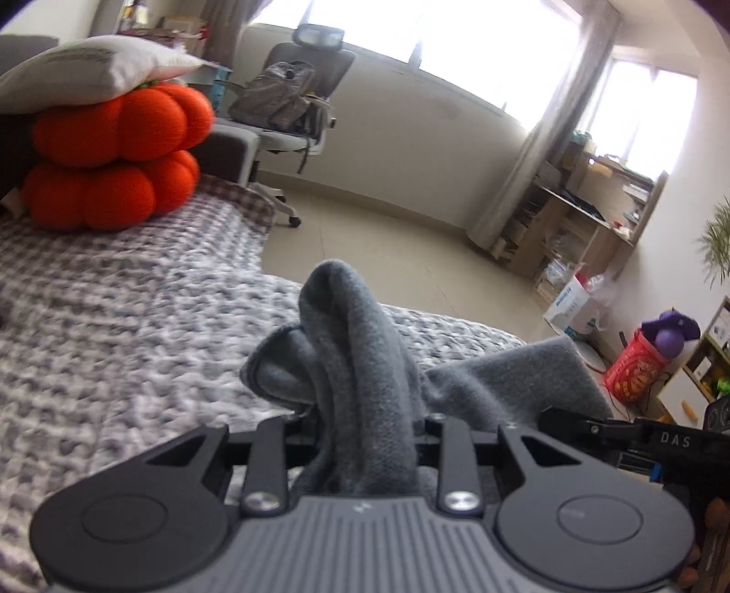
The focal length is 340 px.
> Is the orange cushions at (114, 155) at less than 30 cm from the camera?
No
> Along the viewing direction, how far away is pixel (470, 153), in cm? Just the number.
224.0
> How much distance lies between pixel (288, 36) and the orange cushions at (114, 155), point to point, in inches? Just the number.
75.5
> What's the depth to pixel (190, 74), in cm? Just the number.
105.6
